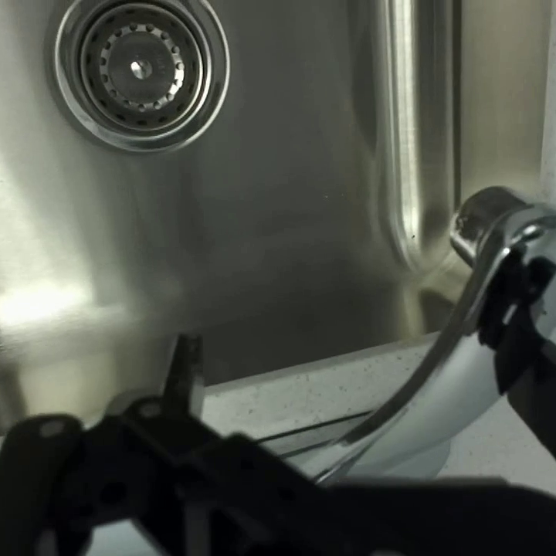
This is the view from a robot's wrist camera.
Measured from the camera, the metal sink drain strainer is 40.7 centimeters away.
